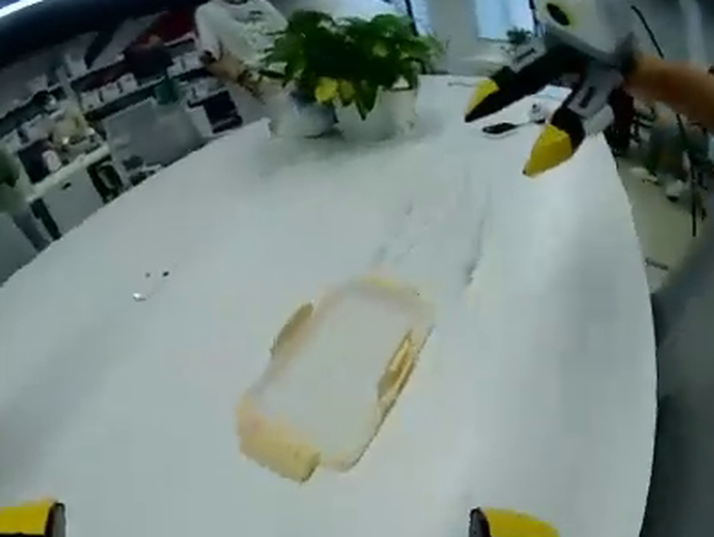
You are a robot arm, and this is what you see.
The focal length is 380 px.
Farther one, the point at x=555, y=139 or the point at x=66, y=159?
Probably the point at x=66, y=159.
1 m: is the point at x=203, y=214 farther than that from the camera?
No.
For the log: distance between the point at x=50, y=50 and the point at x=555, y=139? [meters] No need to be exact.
Just about 6.74 m.
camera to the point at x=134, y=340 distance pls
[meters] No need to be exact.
It's roughly 0.37 m from the lens.
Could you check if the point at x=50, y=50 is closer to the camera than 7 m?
Yes.
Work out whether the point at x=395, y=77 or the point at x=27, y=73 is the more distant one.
The farther one is the point at x=27, y=73.
